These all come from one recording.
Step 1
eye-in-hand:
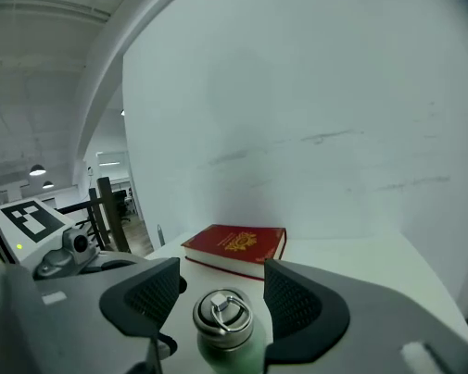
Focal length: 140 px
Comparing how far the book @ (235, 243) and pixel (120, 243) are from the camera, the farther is pixel (120, 243).
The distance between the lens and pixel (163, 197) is 661 mm.
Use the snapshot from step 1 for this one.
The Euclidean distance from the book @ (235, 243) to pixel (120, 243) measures 2163 mm.
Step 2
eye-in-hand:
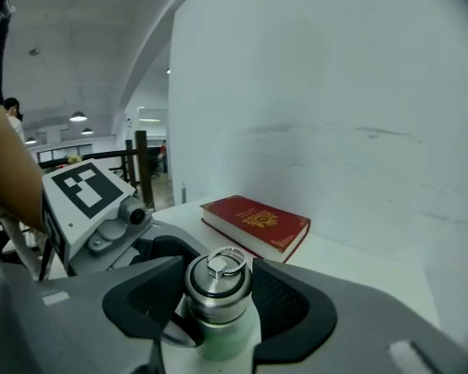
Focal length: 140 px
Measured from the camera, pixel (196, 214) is 478 mm away.
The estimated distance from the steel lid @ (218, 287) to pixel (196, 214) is 423 mm.
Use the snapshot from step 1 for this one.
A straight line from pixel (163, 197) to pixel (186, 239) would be 265 mm long.
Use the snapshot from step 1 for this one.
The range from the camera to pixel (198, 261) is 376 mm.
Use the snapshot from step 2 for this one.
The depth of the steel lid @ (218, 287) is 75 mm.
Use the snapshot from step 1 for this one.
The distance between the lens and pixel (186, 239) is 538 mm.
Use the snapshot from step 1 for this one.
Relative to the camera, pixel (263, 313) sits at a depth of 197 mm.
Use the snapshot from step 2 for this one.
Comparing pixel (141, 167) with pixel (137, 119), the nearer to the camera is pixel (141, 167).
